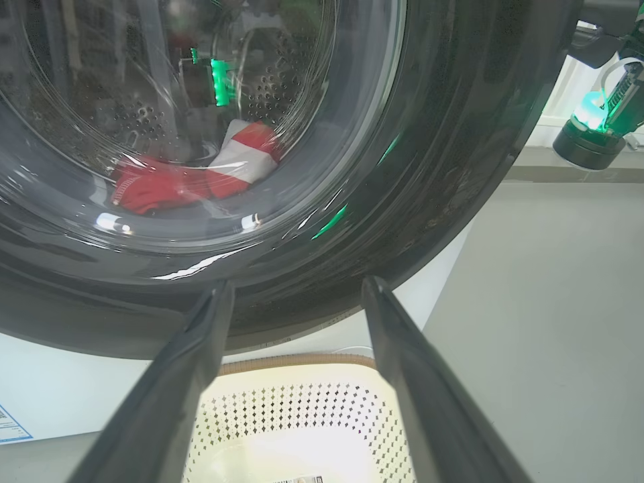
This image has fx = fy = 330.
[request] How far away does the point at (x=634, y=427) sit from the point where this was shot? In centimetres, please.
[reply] It's roughly 55.0cm from the lens.
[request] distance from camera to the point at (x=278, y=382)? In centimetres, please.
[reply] Roughly 41.0cm.
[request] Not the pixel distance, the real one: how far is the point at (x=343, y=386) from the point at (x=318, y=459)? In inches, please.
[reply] I get 4.5in.
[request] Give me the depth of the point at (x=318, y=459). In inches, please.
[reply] It's roughly 17.3in from the lens.
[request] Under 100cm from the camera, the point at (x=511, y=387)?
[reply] Yes
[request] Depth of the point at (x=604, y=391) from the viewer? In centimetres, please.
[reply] About 60.6cm.
